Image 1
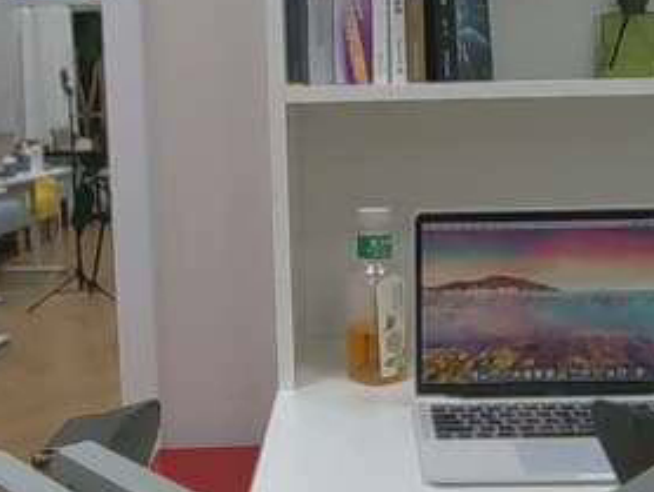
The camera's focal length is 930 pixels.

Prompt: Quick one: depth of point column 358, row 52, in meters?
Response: 1.1

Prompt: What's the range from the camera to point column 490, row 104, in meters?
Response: 1.2

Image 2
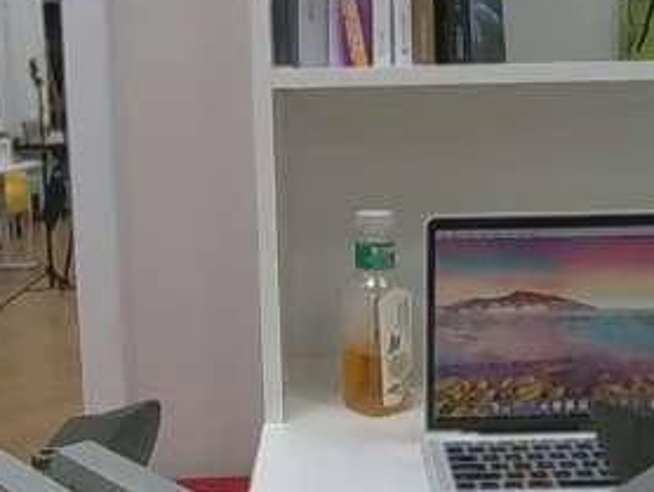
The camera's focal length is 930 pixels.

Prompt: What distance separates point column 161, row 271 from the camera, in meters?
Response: 1.2

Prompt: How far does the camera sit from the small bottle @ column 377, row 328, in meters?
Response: 0.9

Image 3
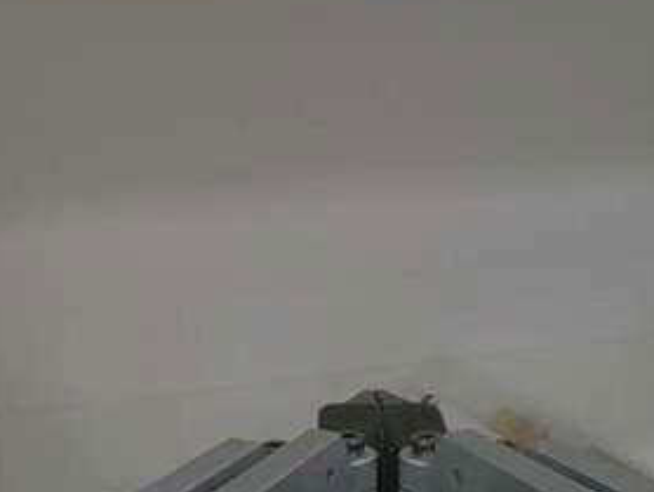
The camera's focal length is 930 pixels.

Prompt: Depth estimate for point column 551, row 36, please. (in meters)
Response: 0.5

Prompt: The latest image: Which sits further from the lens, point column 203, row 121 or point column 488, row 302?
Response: point column 488, row 302

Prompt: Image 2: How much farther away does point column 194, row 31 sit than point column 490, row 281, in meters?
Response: 0.3

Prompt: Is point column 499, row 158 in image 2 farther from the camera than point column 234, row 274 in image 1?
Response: No

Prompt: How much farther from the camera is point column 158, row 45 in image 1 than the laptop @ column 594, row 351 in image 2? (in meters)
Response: 0.4

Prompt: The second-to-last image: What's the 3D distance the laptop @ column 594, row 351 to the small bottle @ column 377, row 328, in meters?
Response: 0.2

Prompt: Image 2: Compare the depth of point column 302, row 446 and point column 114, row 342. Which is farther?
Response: point column 114, row 342

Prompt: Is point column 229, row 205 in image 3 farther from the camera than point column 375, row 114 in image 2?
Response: No

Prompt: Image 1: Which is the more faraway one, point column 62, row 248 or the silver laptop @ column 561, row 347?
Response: point column 62, row 248

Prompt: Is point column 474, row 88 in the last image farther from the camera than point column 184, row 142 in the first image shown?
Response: No

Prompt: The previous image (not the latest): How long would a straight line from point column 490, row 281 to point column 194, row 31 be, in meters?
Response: 0.5

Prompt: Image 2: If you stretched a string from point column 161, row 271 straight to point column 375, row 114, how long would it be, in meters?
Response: 0.3

